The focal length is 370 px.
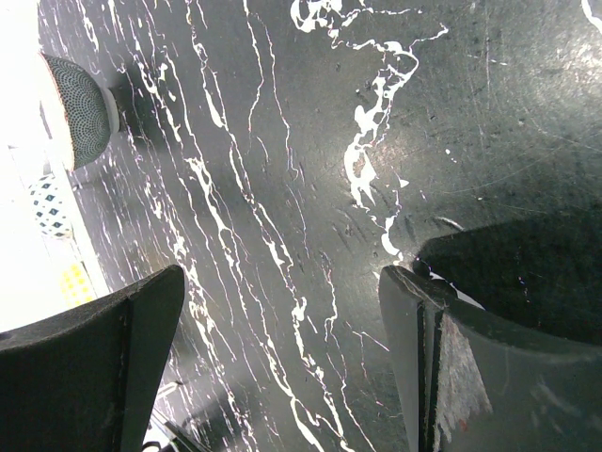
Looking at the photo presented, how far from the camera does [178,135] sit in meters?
0.29

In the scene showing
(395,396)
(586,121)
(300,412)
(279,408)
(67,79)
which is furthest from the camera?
(67,79)

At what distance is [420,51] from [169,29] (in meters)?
0.20

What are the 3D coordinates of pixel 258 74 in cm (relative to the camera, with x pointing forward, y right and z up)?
(19.3, -2.3, 8.1)

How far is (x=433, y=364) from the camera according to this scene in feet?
0.32

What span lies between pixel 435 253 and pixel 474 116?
0.05 m

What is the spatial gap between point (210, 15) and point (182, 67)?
5.5cm

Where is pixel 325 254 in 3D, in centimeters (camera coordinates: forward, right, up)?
(19.2, 1.3, -1.3)

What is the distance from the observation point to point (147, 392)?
0.358ft

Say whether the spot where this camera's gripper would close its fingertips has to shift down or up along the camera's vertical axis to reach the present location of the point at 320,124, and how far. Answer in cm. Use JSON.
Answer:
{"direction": "up", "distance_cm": 6.4}

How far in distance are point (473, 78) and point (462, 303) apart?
0.07 metres

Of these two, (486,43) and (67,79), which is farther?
(67,79)

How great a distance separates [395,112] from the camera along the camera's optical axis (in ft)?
0.45

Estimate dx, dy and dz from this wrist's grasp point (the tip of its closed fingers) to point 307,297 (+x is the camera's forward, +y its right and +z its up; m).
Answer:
(0.068, 0.011, -0.023)

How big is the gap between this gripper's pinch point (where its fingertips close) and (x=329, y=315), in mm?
68

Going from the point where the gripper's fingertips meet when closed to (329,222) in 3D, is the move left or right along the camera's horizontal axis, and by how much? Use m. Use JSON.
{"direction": "right", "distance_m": 0.022}

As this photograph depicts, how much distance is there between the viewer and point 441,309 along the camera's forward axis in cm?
9.5

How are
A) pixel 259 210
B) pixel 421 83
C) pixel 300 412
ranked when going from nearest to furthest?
pixel 421 83 < pixel 259 210 < pixel 300 412

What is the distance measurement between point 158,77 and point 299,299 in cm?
20.8

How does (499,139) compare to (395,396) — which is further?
(395,396)

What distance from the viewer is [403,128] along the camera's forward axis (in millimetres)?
137

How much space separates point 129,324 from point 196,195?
0.21m

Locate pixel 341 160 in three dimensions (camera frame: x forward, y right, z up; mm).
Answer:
(165, 18, 31)

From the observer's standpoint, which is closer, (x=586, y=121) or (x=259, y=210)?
(x=586, y=121)

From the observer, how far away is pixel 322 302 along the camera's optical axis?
207 mm

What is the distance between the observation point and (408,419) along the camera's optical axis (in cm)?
11.6

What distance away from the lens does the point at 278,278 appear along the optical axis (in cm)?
23.5
